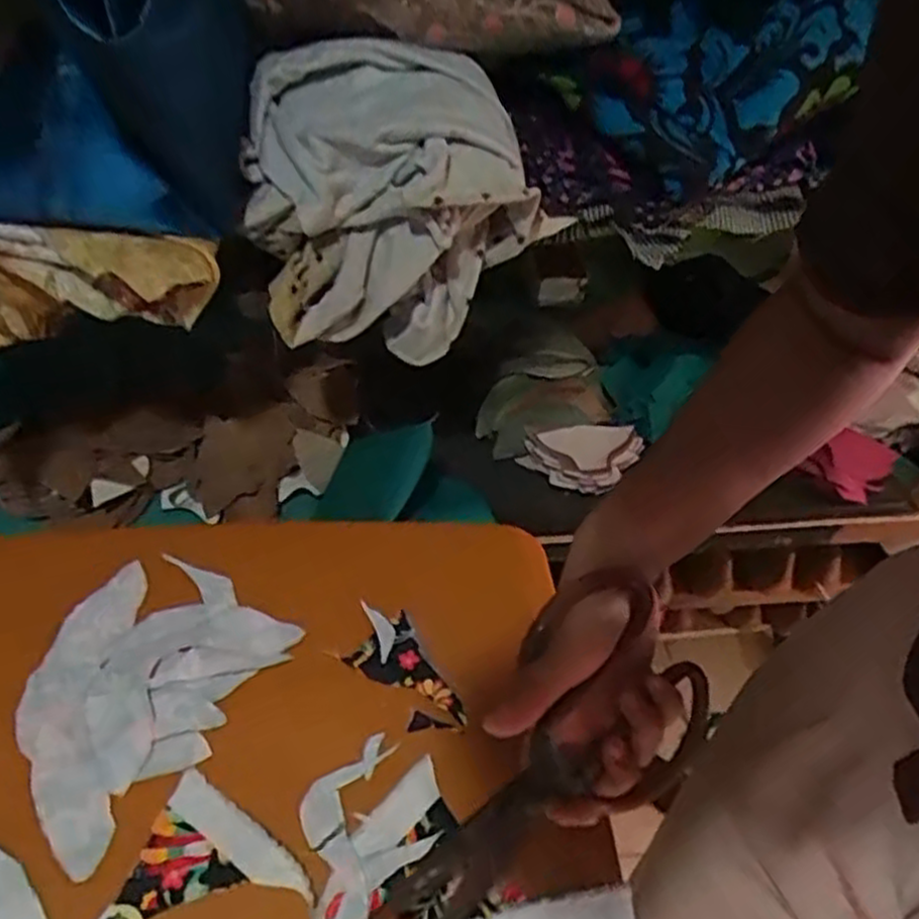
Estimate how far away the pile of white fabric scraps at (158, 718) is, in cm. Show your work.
Opposite edges: (232, 582), (39, 825)
Actual span ≈ 18.6 cm
Span in the image = √((232 - 39)² + (825 - 582)²) = 310 px
Focal length ≈ 780 px
Depth = focal length · actual span / span in the image = 780 · 18.6 / 310 = 46.8 cm
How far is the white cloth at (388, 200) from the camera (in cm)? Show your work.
Opposite edges: (244, 217), (572, 219)
Actual span ≈ 23.1 cm
Span in the image = √((572 - 244)² + (219 - 217)²) = 328 px
Depth = focal length · actual span / span in the image = 780 · 23.1 / 328 = 54.9 cm
